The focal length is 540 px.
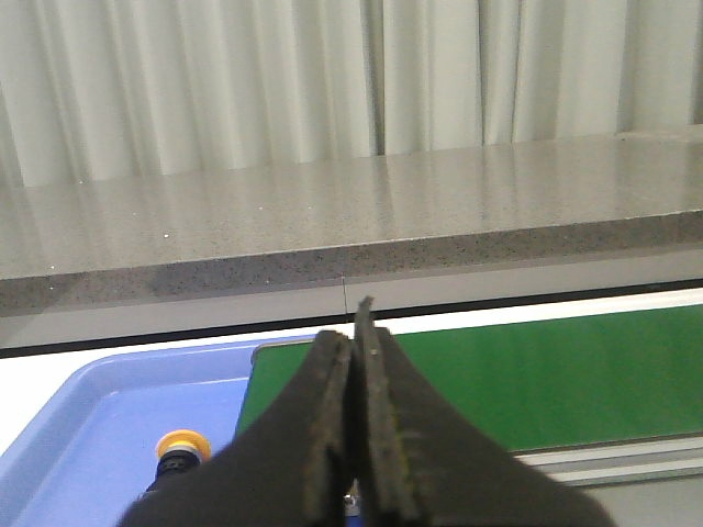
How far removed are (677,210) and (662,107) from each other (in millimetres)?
725

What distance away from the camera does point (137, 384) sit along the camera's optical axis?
1.711ft

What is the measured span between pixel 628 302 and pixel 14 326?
0.692 meters

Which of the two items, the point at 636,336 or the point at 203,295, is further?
the point at 203,295

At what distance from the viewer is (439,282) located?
2.027 ft

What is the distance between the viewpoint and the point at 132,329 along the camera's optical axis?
623 millimetres

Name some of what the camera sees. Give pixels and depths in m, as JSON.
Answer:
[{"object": "blue tray", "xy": [82, 423], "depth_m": 0.476}]

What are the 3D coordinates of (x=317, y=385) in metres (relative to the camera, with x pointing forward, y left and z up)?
(0.092, 0.006, -0.025)

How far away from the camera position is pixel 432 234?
0.609 meters

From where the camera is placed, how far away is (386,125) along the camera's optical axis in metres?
1.168

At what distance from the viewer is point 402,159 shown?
1.116m

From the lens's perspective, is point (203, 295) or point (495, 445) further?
point (203, 295)

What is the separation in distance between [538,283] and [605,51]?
73.8 centimetres

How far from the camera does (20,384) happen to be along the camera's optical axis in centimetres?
55.8

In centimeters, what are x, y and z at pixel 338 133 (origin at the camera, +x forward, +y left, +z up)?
(117.7, 3.0, 23.1)

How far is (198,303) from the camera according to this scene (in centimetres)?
61.5

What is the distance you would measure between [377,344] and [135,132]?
3.895ft

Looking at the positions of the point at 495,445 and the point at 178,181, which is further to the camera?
the point at 178,181
